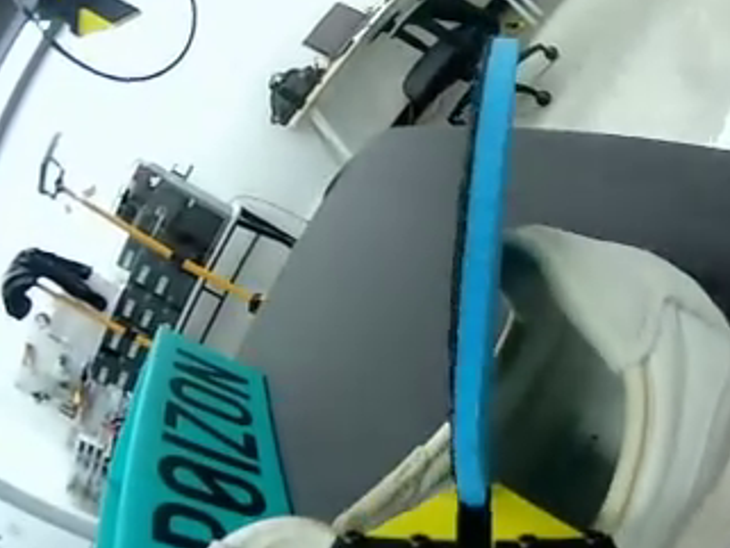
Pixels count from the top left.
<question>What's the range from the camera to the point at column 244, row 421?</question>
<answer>500mm.</answer>
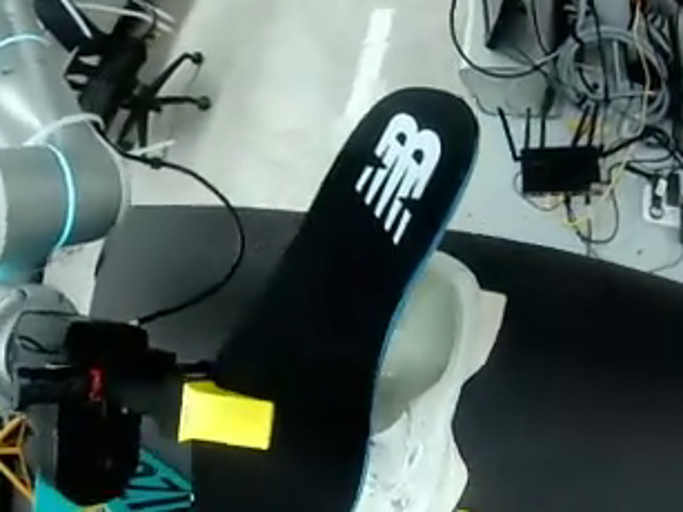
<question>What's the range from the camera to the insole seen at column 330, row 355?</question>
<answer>189mm.</answer>
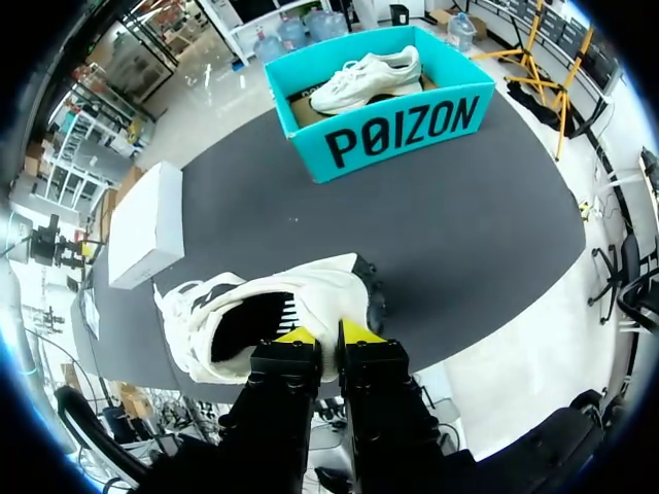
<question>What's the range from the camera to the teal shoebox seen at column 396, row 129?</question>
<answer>326mm.</answer>
